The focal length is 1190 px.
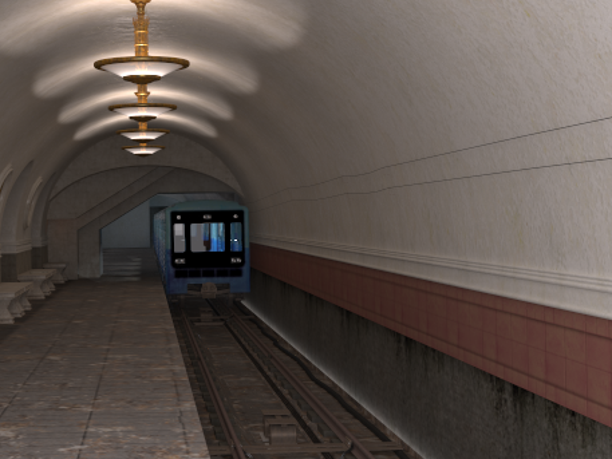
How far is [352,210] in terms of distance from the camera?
53.0 ft

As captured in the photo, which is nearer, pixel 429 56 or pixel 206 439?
pixel 429 56

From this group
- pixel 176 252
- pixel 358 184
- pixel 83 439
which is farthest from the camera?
pixel 176 252

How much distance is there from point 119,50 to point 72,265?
17.3 meters

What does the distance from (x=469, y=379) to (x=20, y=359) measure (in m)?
5.58

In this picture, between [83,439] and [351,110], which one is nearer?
[83,439]

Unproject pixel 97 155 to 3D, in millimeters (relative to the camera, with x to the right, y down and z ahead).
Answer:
(-5542, -1956, 31170)

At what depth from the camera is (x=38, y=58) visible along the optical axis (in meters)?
14.4

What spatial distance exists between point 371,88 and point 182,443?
4.73 meters

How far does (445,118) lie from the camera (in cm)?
1026

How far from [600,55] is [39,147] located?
681 inches

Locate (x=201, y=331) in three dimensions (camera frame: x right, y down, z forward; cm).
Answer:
(-258, 251, 2922)

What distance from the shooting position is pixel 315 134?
1652cm

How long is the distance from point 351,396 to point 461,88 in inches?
335

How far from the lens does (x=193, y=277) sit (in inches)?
1201

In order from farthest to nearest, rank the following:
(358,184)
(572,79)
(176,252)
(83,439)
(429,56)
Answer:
1. (176,252)
2. (358,184)
3. (429,56)
4. (83,439)
5. (572,79)

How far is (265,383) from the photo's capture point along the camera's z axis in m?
19.9

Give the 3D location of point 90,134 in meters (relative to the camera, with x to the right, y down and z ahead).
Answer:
(-5.10, -2.25, 27.74)

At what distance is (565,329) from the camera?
8.37m

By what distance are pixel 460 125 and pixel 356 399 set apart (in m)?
7.90

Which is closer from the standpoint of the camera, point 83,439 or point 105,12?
point 83,439

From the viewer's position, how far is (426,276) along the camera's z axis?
12251 mm

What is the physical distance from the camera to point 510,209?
9329 millimetres
